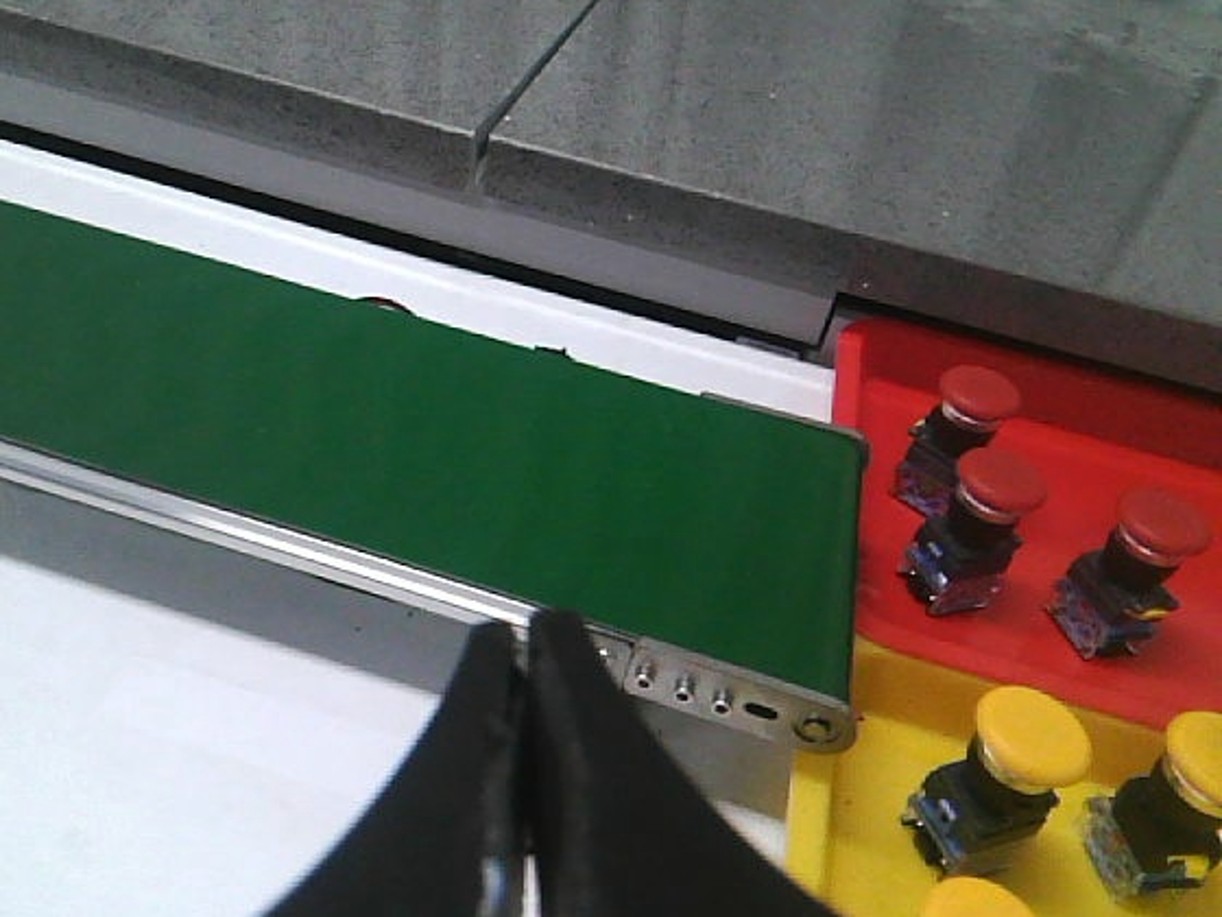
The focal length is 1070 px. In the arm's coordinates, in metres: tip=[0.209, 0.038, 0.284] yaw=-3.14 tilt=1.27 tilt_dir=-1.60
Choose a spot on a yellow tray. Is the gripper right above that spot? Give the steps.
Yellow tray: pixel (852, 852)
Spot straight below the gripper: below the picture
Offset right in the picture: about 0.147 m
Offset up in the picture: about 0.147 m
Picture right, in the arm's axes = (cos(yaw), sin(yaw)) = (cos(-3.14), sin(-3.14)) = (-1.000, -0.002)
Picture up, in the arm's axes = (-sin(yaw), cos(yaw)) = (0.002, -1.000)
Move = offset right * picture right + offset up * picture up = 0.147 * (-1.000, -0.002) + 0.147 * (0.002, -1.000) = (-0.147, -0.147) m
Goal = tip + move = (0.209, 0.038) + (-0.147, -0.147) = (0.062, -0.109) m
Distance to move = sqrt((-0.147)^2 + (-0.147)^2) = 0.208 m
Lined up (within 0.02 m)? 0.208 >= 0.02, so no
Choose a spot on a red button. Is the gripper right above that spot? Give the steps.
Red button: pixel (1000, 481)
Spot straight below the gripper: below the picture
Offset right in the picture: about 0.222 m
Offset up in the picture: about 0.275 m
Picture right, in the arm's axes = (cos(yaw), sin(yaw)) = (cos(-3.14), sin(-3.14)) = (-1.000, -0.002)
Picture up, in the arm's axes = (-sin(yaw), cos(yaw)) = (0.002, -1.000)
Move = offset right * picture right + offset up * picture up = 0.222 * (-1.000, -0.002) + 0.275 * (0.002, -1.000) = (-0.221, -0.275) m
Goal = tip + move = (0.209, 0.038) + (-0.221, -0.275) = (-0.012, -0.237) m
Distance to move = sqrt((-0.221)^2 + (-0.275)^2) = 0.353 m
Lined up (within 0.02 m)? 0.353 >= 0.02, so no
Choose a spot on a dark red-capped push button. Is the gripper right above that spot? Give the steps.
Dark red-capped push button: pixel (1166, 531)
Spot straight below the gripper: below the picture
Offset right in the picture: about 0.285 m
Offset up in the picture: about 0.254 m
Picture right, in the arm's axes = (cos(yaw), sin(yaw)) = (cos(-3.14), sin(-3.14)) = (-1.000, -0.002)
Picture up, in the arm's axes = (-sin(yaw), cos(yaw)) = (0.002, -1.000)
Move = offset right * picture right + offset up * picture up = 0.285 * (-1.000, -0.002) + 0.254 * (0.002, -1.000) = (-0.284, -0.255) m
Goal = tip + move = (0.209, 0.038) + (-0.284, -0.255) = (-0.075, -0.217) m
Distance to move = sqrt((-0.284)^2 + (-0.255)^2) = 0.382 m
Lined up (within 0.02 m)? 0.382 >= 0.02, so no
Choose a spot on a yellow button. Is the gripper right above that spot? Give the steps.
Yellow button: pixel (1035, 743)
Spot straight below the gripper: below the picture
Offset right in the picture: about 0.187 m
Offset up in the picture: about 0.145 m
Picture right, in the arm's axes = (cos(yaw), sin(yaw)) = (cos(-3.14), sin(-3.14)) = (-1.000, -0.002)
Picture up, in the arm's axes = (-sin(yaw), cos(yaw)) = (0.002, -1.000)
Move = offset right * picture right + offset up * picture up = 0.187 * (-1.000, -0.002) + 0.145 * (0.002, -1.000) = (-0.187, -0.145) m
Goal = tip + move = (0.209, 0.038) + (-0.187, -0.145) = (0.022, -0.107) m
Distance to move = sqrt((-0.187)^2 + (-0.145)^2) = 0.237 m
Lined up (within 0.02 m)? 0.237 >= 0.02, so no
